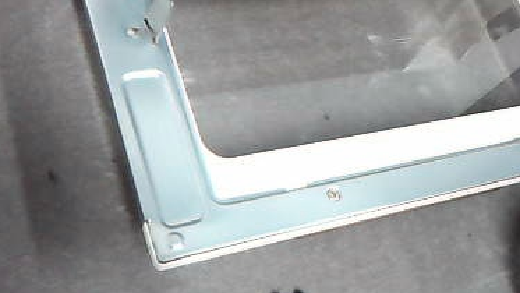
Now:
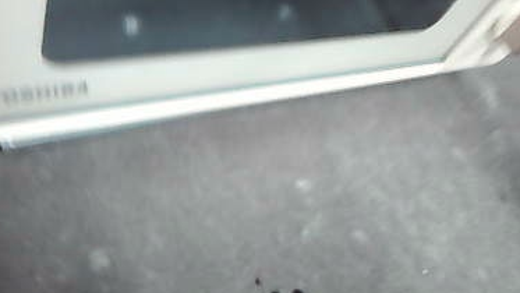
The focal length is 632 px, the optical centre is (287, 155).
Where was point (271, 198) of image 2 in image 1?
[342, 53]
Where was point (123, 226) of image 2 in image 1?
[209, 61]
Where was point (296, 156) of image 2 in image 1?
[367, 18]
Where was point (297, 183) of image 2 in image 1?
[367, 42]
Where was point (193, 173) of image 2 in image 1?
[272, 23]
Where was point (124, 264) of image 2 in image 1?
[210, 92]
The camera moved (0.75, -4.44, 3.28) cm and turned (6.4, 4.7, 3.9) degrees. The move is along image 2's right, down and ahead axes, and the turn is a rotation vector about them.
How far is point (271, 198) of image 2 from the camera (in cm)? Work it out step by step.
In image 1: (342, 53)
Lens distortion: small
With the camera's turn undone = (342, 53) rotated by (-6.4, -4.7, -3.9) degrees = (285, 123)
Disparity in y = 123 - 198 = -75 px
Pixels from centre = 123 - 155 = -32 px
Depth = (focal length * move down - pixels from centre * move ahead) / disparity = (632 * (-4.44) - (-32) * 3.28) / (-75) = (-2806.08 - (-104.96)) / (-75) = -2701.12 / (-75) = 36.0 cm
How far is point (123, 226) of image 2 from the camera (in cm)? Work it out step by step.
In image 1: (209, 61)
Lens distortion: small
With the camera's turn undone = (209, 61) rotated by (-6.4, -4.7, -3.9) degrees = (153, 139)
Disparity in y = 139 - 226 = -87 px
Pixels from centre = 139 - 155 = -16 px
Depth = (focal length * move down - pixels from centre * move ahead) / disparity = (632 * (-4.44) - (-16) * 3.28) / (-87) = (-2806.08 - (-52.48)) / (-87) = -2753.6 / (-87) = 31.7 cm
